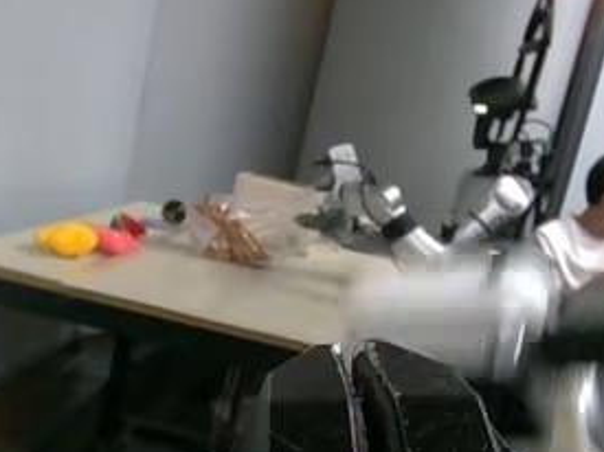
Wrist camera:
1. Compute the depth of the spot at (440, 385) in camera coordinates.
78 millimetres
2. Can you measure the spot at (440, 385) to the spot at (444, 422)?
6 millimetres
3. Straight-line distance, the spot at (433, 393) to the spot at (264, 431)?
15 millimetres
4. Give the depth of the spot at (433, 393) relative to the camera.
76 millimetres
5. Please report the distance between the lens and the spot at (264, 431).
71 millimetres
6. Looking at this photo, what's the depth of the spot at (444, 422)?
72 millimetres
